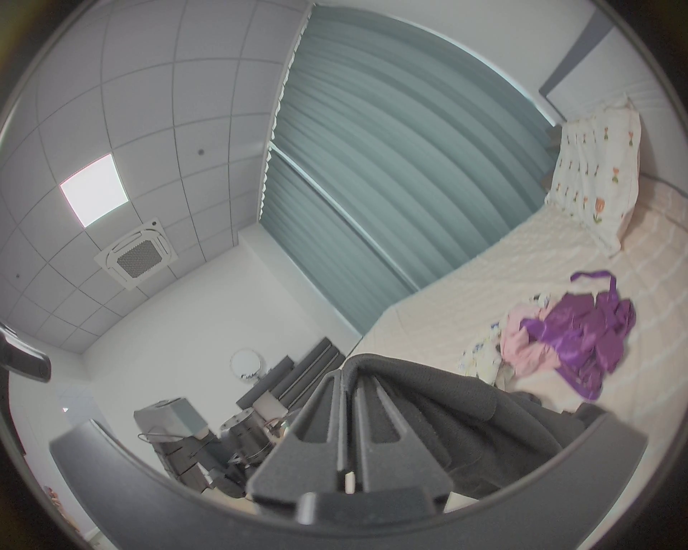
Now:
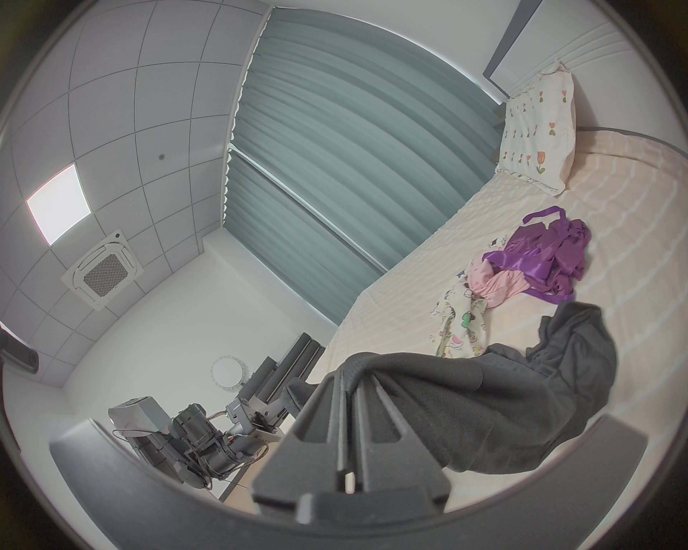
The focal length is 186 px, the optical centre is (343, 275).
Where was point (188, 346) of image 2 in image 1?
[212, 333]
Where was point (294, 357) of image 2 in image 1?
[312, 360]
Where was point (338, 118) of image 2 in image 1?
[381, 126]
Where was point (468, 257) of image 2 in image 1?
[505, 304]
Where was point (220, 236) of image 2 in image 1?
[255, 231]
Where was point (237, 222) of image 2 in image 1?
[272, 220]
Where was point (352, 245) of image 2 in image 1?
[384, 258]
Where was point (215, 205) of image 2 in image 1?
[253, 201]
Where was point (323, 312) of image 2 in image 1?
[348, 318]
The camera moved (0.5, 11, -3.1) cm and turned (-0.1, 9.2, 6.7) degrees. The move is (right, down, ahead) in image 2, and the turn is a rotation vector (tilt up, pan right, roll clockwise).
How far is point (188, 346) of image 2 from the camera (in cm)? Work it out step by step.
Same point in image 1: (212, 333)
Lens distortion: too large to triangulate
Depth ≈ 217.6 cm
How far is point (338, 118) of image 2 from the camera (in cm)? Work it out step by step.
Same point in image 1: (381, 126)
Lens distortion: too large to triangulate
Depth ≈ 130.0 cm
